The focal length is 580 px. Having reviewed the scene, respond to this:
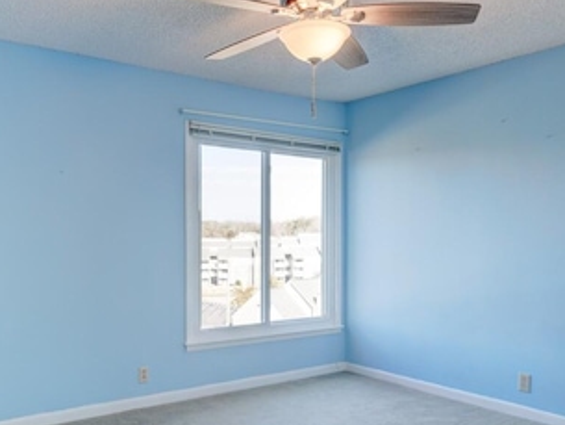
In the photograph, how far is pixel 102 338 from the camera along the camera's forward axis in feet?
13.1

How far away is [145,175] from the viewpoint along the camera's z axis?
14.1 ft

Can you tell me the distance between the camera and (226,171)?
481 cm

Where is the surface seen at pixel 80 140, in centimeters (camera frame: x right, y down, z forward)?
(-142, -50, 399)

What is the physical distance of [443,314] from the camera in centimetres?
466

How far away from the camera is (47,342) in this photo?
147 inches

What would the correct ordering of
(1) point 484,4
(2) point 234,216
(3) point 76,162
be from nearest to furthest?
1. (1) point 484,4
2. (3) point 76,162
3. (2) point 234,216

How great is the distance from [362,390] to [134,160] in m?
2.58

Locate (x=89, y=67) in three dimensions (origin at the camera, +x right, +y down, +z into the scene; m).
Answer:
(-1.36, -1.01, 4.06)

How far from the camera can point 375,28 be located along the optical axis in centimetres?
364

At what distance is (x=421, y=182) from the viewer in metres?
4.92

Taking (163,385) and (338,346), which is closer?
(163,385)

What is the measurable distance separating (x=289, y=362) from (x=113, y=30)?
3042 millimetres

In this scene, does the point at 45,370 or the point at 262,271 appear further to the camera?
the point at 262,271

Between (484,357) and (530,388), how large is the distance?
0.39 m

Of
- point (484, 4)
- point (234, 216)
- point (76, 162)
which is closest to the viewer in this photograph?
point (484, 4)

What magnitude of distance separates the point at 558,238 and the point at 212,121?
8.79 feet

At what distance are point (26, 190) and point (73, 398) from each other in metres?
1.45

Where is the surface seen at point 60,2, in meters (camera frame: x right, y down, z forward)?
(-1.21, -1.13, 3.14)

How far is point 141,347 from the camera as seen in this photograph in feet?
13.7

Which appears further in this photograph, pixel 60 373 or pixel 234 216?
pixel 234 216

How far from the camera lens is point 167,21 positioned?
11.3 feet

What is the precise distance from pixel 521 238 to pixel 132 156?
2879 millimetres
